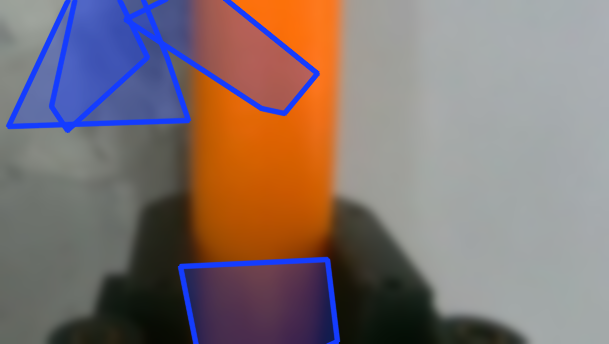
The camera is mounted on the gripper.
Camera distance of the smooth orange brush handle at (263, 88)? 9 centimeters or so.
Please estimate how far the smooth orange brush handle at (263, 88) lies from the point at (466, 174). Close to 11 centimeters.
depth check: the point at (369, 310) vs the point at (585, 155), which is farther I'd go with the point at (585, 155).
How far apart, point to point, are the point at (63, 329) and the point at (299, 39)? I get 5 centimeters.
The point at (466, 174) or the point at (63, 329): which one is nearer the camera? The point at (63, 329), it seems.
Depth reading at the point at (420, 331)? 8 centimeters or so.
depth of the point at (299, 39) Somewhere near 9 centimeters.
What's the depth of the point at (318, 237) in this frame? Its depth is about 9 centimeters.
